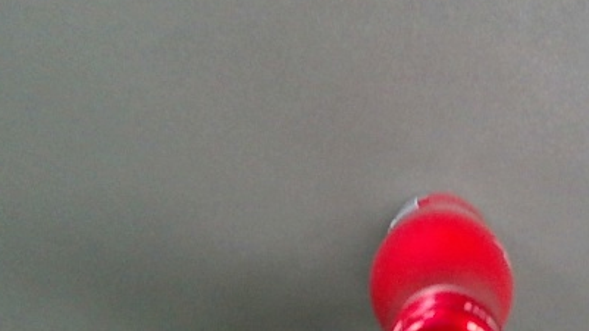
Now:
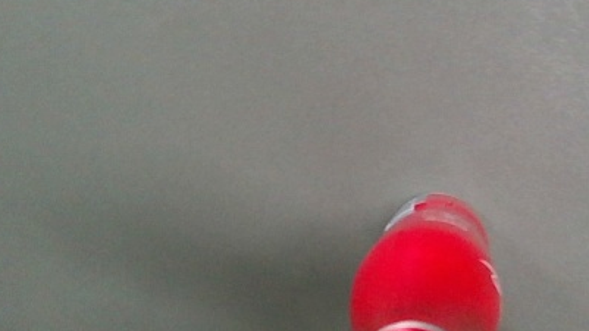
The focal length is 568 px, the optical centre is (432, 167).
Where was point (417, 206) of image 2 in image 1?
[421, 202]
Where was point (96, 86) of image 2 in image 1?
[97, 100]
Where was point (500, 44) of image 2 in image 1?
[490, 48]
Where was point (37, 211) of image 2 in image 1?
[39, 226]
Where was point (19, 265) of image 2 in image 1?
[21, 281]
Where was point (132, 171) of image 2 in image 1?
[135, 182]
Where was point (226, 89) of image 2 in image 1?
[228, 98]
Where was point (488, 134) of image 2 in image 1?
[483, 133]
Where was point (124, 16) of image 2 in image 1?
[124, 32]
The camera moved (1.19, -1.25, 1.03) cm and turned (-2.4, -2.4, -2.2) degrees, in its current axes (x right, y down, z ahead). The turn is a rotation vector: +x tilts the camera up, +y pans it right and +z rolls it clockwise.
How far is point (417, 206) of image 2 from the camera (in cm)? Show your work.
In image 1: (421, 202)
Lens distortion: small
With the camera's turn undone = (421, 202) rotated by (2.4, 2.4, 2.2) degrees = (444, 178)
Parallax in y = 178 - 206 = -28 px
Pixels from centre = 178 - 167 = 11 px
Depth = (focal length * move down - pixels from centre * move ahead) / parallax = (568 * (-1.25) - 11 * 1.03) / (-28) = (-710 - 11.33) / (-28) = -721.33 / (-28) = 25.8 cm
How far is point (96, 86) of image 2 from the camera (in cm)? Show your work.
In image 1: (97, 100)
Lens distortion: small
With the camera's turn undone = (97, 100) rotated by (2.4, 2.4, 2.2) degrees = (130, 65)
Parallax in x = 130 - 96 = 34 px
Pixels from centre = 130 - 432 = -302 px
Depth = (focal length * move right - pixels from centre * move ahead) / parallax = (568 * 1.19 - (-302) * 1.03) / 34 = (675.92 - (-311.06)) / 34 = 986.98 / 34 = 29.0 cm
